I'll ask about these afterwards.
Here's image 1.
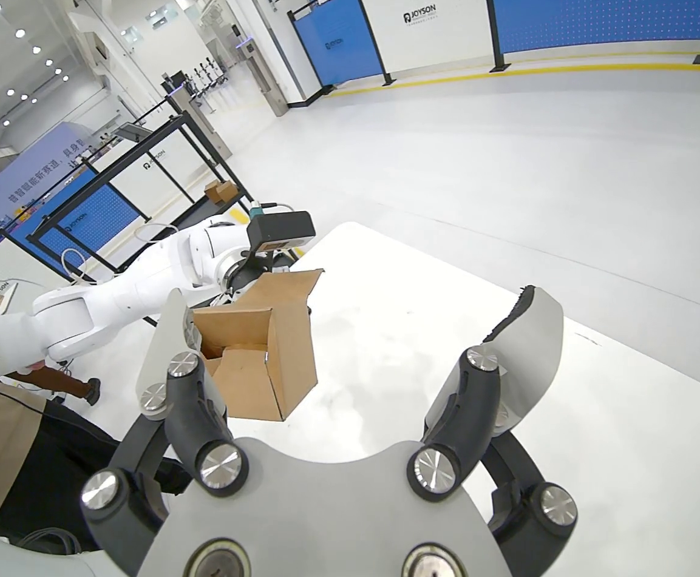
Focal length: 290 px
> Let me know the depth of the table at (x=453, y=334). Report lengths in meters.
0.51
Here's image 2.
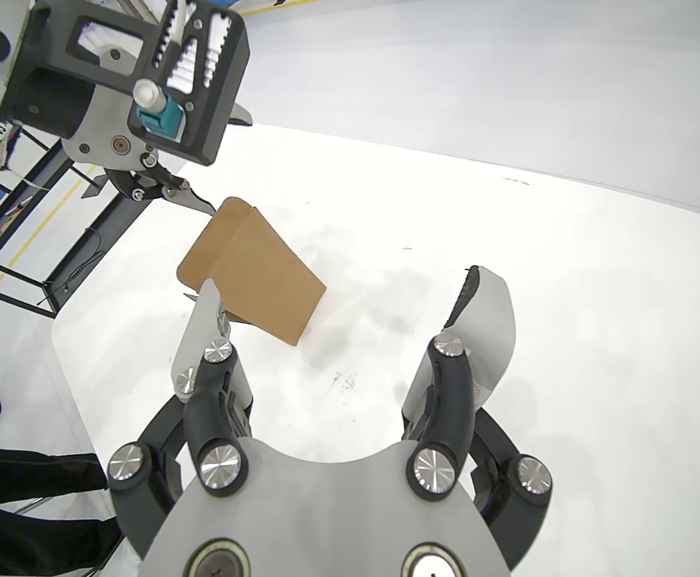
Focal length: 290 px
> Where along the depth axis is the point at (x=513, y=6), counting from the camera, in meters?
1.55
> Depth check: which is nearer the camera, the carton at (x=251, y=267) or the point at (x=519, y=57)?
carton at (x=251, y=267)
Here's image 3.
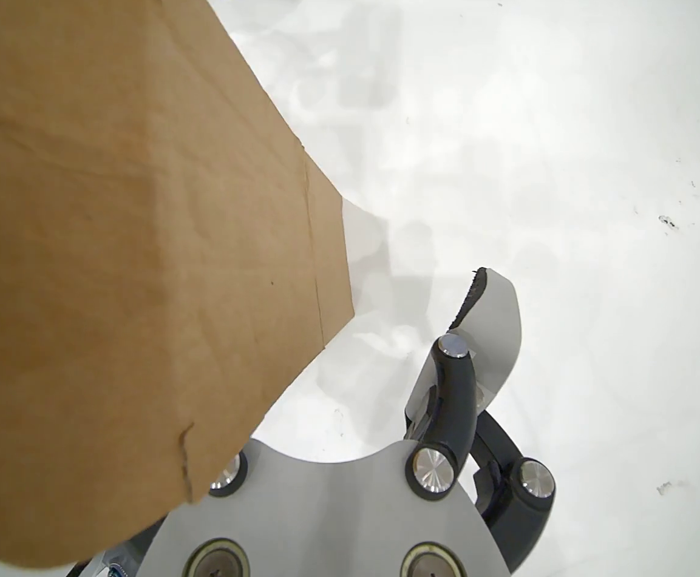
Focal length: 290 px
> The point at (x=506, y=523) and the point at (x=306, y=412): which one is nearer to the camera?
point at (x=506, y=523)
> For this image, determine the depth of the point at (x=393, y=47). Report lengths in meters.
0.18
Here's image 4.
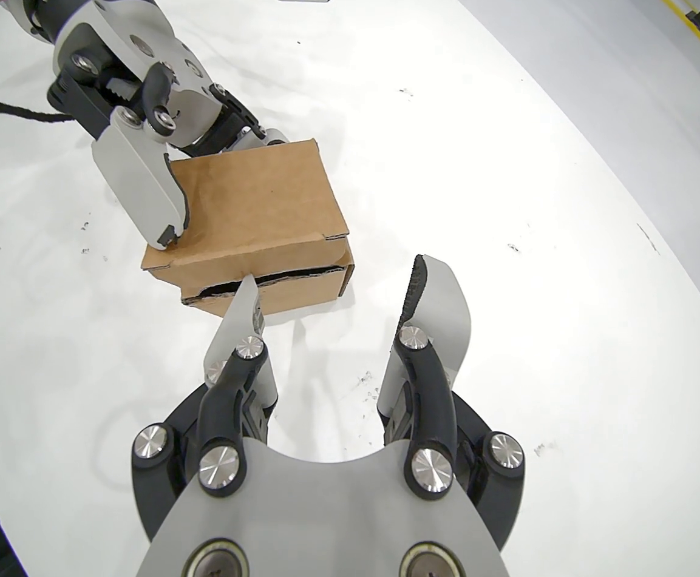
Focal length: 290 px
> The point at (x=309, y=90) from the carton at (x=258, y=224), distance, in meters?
0.20
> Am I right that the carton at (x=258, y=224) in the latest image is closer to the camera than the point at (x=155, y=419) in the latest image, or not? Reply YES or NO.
YES
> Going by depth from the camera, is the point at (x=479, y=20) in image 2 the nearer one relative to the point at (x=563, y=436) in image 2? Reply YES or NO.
NO
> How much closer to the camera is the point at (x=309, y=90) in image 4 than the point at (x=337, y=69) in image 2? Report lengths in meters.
1.61
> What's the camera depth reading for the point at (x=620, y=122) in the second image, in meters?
1.06
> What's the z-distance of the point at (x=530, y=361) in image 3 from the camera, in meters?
0.18
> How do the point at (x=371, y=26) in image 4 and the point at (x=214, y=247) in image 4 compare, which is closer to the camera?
point at (x=214, y=247) in image 4
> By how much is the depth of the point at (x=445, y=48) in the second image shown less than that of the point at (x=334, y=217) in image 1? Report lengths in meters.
0.60
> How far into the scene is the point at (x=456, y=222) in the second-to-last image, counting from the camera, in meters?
0.18
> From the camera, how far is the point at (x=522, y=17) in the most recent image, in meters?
1.19
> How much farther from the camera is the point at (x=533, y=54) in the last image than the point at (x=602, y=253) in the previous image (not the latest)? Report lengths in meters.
1.00
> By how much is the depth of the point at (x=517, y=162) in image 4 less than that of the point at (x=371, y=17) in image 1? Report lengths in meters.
2.51
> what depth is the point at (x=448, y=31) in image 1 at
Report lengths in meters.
2.43
